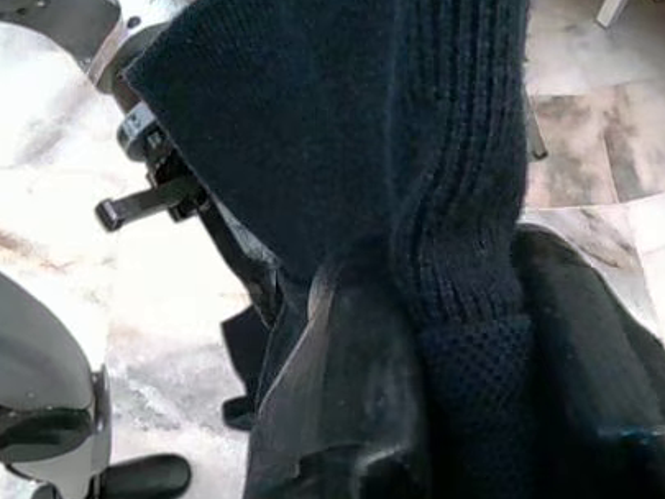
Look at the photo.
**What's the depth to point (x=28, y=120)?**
It's 1.175 meters away.

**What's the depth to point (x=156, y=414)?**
It's 0.898 meters away.

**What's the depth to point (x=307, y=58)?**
It's 0.101 meters away.

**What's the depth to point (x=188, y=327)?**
It's 0.971 meters away.

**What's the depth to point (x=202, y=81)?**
It's 0.115 meters away.

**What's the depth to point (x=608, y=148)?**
It's 1.248 meters away.

